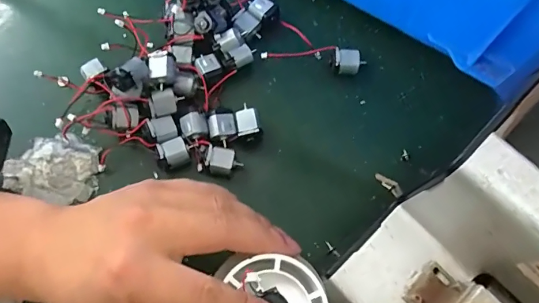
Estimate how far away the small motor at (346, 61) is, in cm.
33.7
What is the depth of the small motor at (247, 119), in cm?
31.6
